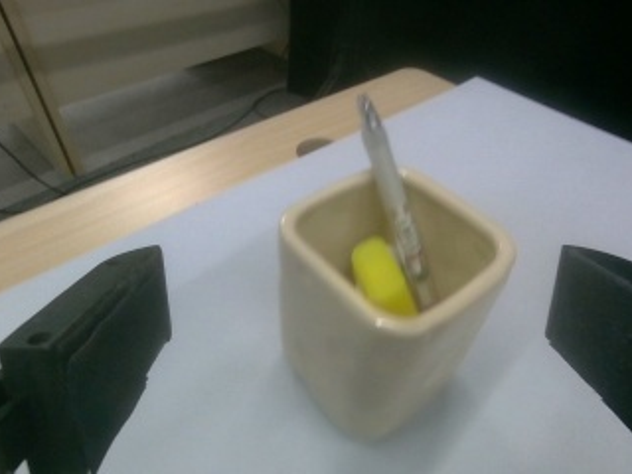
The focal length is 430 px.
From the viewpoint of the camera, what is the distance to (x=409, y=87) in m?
0.558

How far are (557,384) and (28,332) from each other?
273 millimetres

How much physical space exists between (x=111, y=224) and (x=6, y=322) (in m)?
0.116

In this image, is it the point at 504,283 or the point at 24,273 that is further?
the point at 24,273

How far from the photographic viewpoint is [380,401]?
182 mm

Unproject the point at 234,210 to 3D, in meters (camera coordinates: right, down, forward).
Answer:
(-0.066, -0.021, 0.344)

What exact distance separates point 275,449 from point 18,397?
18.2cm

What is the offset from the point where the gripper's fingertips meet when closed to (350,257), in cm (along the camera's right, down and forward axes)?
(1.0, 0.4, 12.1)

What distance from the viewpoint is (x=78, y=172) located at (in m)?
1.410

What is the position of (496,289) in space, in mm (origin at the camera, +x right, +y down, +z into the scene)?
(72, 21, 172)

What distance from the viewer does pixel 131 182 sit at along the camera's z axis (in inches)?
15.60

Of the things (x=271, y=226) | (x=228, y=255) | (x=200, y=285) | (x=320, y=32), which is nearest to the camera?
(x=200, y=285)

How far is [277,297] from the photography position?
0.940 feet

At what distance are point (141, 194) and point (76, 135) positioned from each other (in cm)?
142.8

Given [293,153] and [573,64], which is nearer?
[293,153]

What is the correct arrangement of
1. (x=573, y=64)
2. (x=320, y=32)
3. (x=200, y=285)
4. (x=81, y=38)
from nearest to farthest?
(x=200, y=285)
(x=573, y=64)
(x=81, y=38)
(x=320, y=32)

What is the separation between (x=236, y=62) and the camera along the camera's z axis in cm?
205.9

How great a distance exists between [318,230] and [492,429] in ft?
0.477

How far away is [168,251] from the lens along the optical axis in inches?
12.20

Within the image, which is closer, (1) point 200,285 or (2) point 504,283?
(2) point 504,283

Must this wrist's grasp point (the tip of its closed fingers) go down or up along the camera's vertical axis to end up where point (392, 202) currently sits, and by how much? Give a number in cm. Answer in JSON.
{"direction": "up", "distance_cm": 2.3}

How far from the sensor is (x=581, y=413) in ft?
0.782

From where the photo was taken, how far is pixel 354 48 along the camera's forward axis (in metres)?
1.412

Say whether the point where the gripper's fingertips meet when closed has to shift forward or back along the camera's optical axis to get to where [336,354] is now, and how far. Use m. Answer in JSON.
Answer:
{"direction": "forward", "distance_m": 0.064}

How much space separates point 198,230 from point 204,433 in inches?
6.03

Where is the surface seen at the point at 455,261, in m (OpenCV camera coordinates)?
(0.067, 0.012, 0.207)

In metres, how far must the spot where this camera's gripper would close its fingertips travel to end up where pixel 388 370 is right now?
0.067
